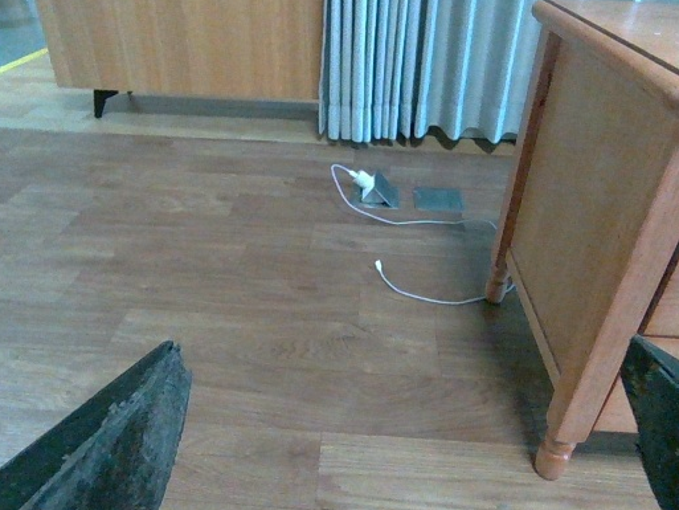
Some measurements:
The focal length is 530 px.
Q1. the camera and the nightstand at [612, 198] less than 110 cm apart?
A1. Yes

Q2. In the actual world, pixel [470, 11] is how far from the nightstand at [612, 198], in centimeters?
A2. Looks like 109.0 cm.

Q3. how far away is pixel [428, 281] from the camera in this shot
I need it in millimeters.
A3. Roughly 1055 mm from the viewpoint.

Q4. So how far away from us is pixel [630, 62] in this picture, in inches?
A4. About 17.3 in.

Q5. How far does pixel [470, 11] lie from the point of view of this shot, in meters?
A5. Maybe 1.411 m.

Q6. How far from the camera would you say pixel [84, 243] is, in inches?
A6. 44.4 in, roughly.

